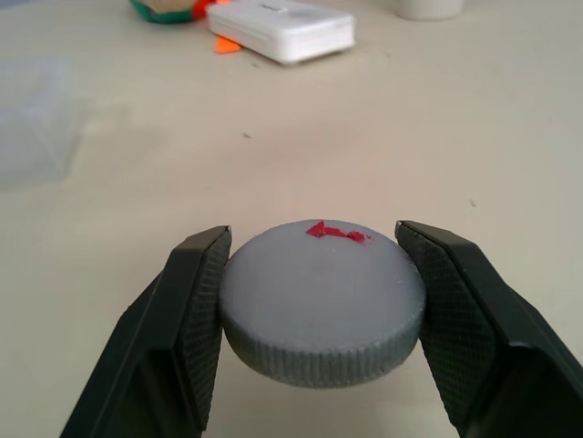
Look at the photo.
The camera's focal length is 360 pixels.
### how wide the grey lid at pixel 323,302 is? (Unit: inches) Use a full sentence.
The grey lid at pixel 323,302 is roughly 1.7 in across.

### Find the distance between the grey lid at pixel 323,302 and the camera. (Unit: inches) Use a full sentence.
The distance from the camera to the grey lid at pixel 323,302 comes out to 2.9 in.

